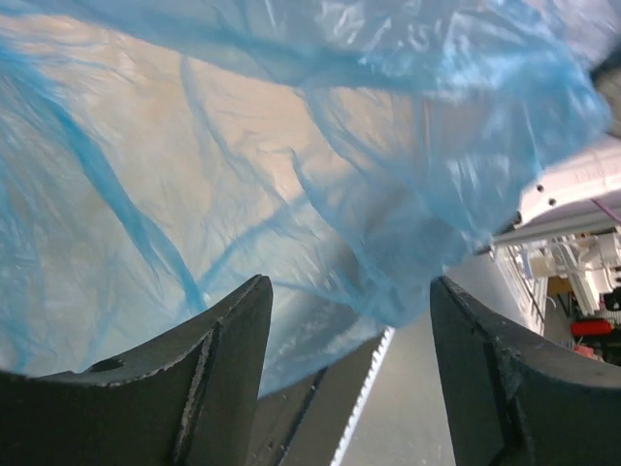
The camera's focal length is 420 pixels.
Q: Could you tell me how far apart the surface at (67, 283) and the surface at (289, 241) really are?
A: Roughly 182 mm in a straight line.
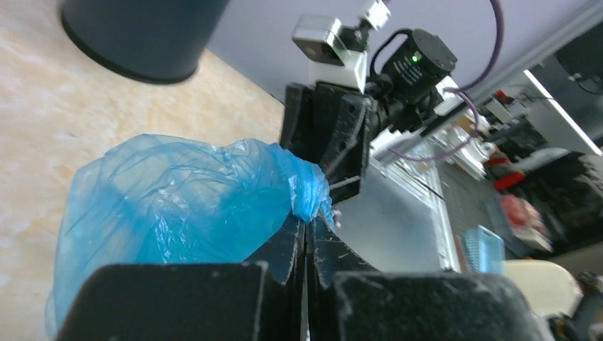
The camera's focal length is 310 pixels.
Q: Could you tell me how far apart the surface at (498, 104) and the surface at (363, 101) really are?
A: Roughly 879 mm in a straight line.
